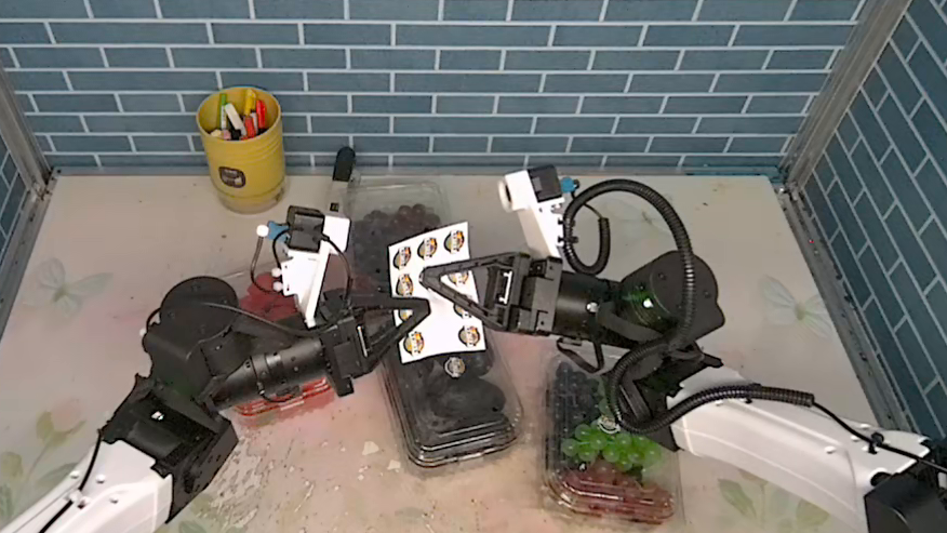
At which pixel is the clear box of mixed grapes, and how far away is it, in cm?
(591, 466), 87.7 cm
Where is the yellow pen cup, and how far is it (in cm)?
(241, 127), 110.4 cm
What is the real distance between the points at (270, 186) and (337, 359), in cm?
57.5
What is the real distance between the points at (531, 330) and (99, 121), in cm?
82.6
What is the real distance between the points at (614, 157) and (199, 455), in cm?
88.8
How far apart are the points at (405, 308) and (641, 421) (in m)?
0.21
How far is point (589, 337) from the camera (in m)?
0.68
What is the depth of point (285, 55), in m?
1.11
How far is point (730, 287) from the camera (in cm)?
110.7
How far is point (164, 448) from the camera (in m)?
0.58
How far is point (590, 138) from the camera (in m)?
1.23
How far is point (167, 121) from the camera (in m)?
1.20
